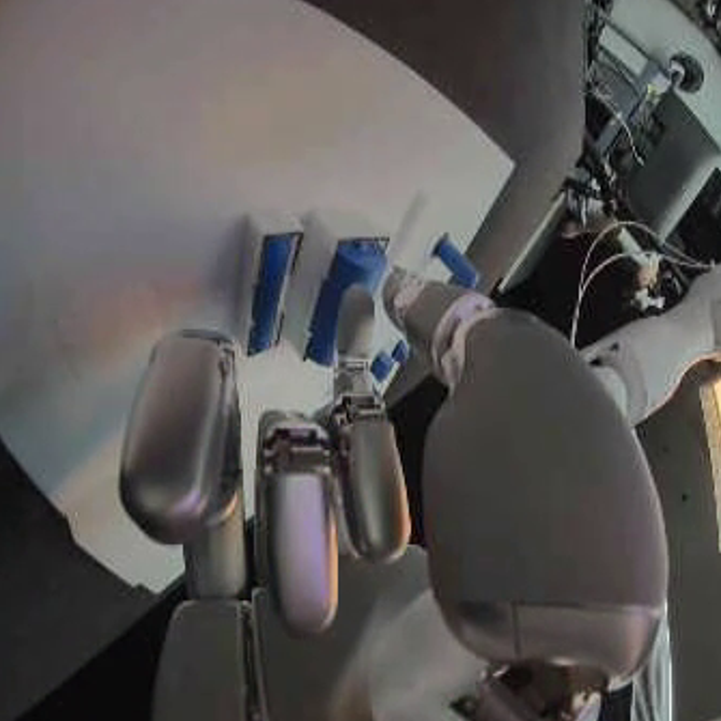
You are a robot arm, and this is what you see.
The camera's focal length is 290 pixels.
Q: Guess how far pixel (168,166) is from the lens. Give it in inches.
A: The depth is 2.8 in.
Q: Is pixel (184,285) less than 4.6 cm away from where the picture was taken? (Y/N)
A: N
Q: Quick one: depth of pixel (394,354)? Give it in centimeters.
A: Looks like 31.7 cm.
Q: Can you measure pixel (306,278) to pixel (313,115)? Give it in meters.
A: Estimated: 0.058 m.
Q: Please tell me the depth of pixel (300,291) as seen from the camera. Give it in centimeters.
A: Somewhere near 13.7 cm.
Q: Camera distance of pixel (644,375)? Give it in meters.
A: The depth is 0.269 m.
